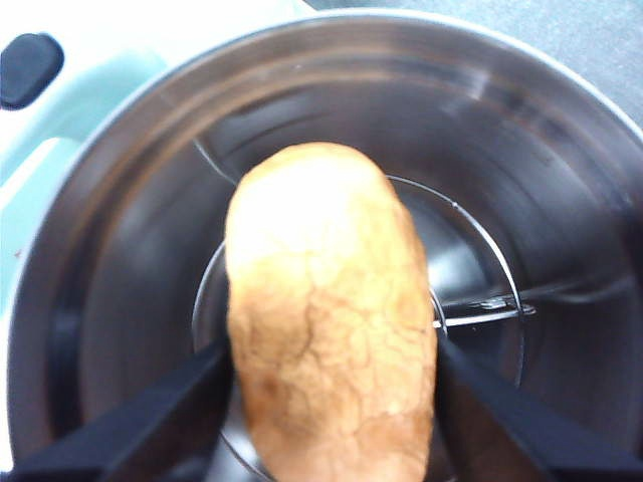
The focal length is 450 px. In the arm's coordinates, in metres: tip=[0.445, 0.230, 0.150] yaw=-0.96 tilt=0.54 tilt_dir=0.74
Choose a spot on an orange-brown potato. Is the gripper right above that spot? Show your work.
Orange-brown potato: at (327, 321)
Going straight down, the gripper lands at: (333, 348)
Gap right in the picture ≈ 0.001 m
Gap up in the picture ≈ 0.008 m
Picture right, in the arm's axes = (cos(yaw), sin(yaw)) = (cos(-0.96), sin(-0.96)) = (0.574, -0.819)
Picture up, in the arm's axes = (-sin(yaw), cos(yaw)) = (0.819, 0.574)
Move = gap right × picture right + gap up × picture up = 0.001 × (0.574, -0.819) + 0.008 × (0.819, 0.574) = (0.007, 0.004) m
New position = tip + move = (0.445, 0.230) + (0.007, 0.004) = (0.452, 0.234) m
Distance to move = √(0.007² + 0.004²) = 0.008 m
Lined up (within 0.02 m)? 0.008 < 0.02, so yes
